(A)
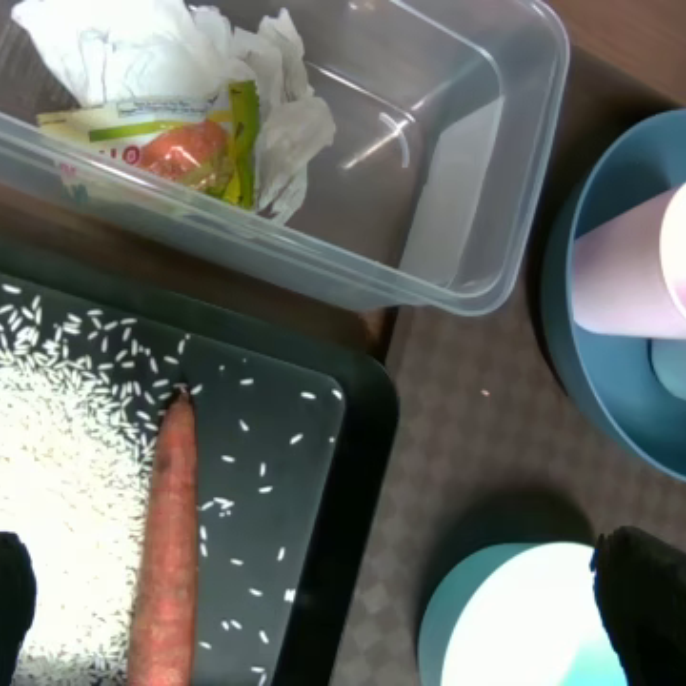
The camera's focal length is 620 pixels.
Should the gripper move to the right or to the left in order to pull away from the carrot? right
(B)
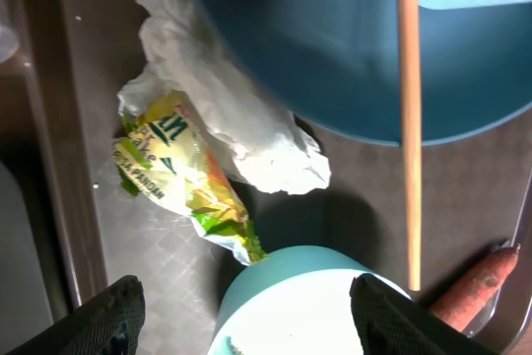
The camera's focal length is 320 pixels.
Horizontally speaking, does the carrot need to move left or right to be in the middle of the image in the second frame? left
